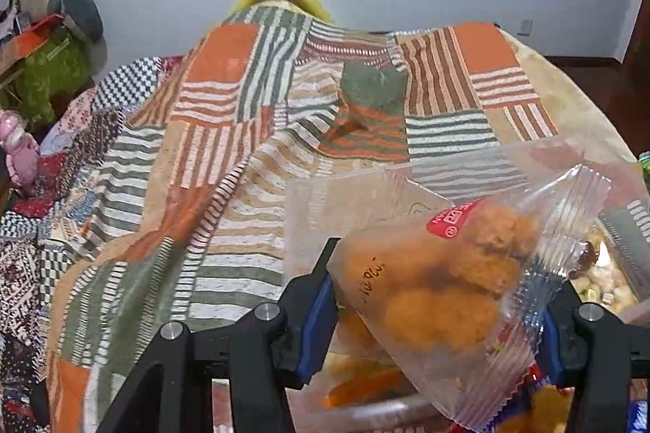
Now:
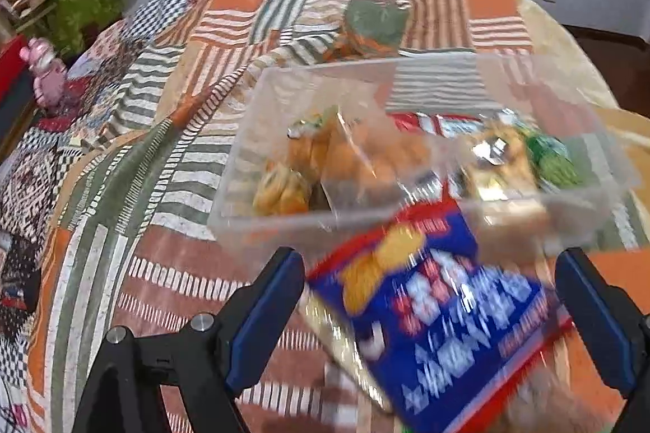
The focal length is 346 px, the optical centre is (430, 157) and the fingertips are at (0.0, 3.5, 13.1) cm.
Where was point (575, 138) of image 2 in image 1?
[620, 211]
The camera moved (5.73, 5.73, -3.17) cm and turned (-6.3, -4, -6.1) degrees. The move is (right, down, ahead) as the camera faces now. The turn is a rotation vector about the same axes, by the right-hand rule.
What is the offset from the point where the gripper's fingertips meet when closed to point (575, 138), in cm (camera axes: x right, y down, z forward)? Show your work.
In image 1: (620, 211)
Lens distortion: too large to triangulate
Depth: about 26.0 cm
Right of the camera: about 11.6 cm
Down from the camera: about -1.6 cm
Offset = (right, down, depth) - fingertips = (11.6, -1.6, 26.0) - (0.0, 3.5, 13.1) = (11.6, -5.1, 12.9) cm
Would the fingertips close on that exact spot? no
